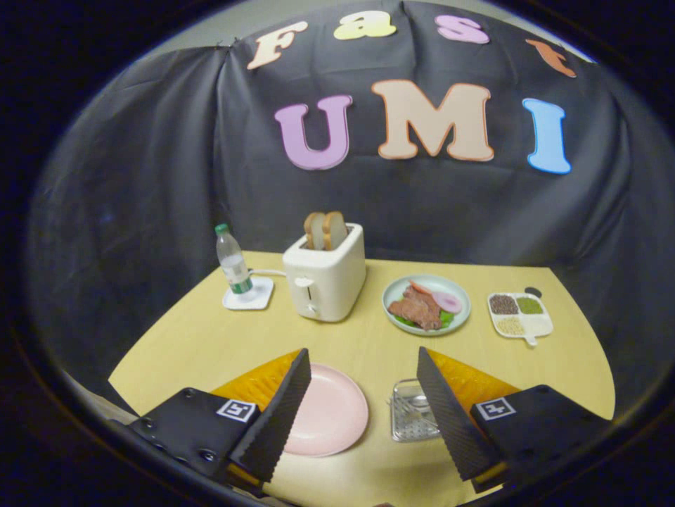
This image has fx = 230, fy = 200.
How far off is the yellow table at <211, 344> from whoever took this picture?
roughly 0.426 meters
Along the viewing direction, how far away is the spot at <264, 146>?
roughly 0.686 meters
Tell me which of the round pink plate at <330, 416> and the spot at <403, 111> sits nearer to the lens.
the round pink plate at <330, 416>
